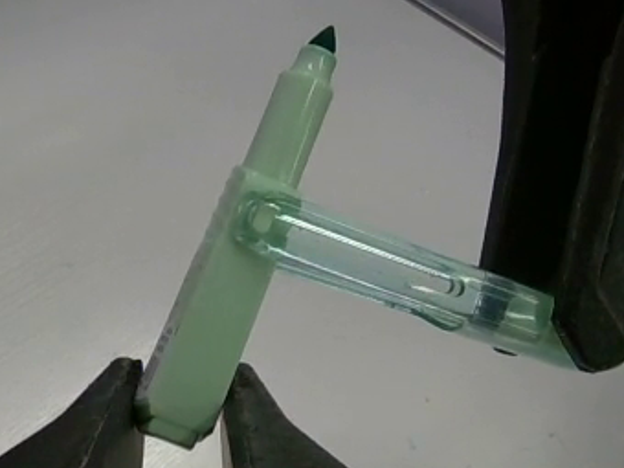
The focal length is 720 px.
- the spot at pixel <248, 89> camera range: 21.3 inches
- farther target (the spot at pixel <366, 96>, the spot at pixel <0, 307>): the spot at pixel <366, 96>
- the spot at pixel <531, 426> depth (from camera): 16.3 inches
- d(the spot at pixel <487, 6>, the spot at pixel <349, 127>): 9.7 inches
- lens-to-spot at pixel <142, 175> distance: 18.0 inches
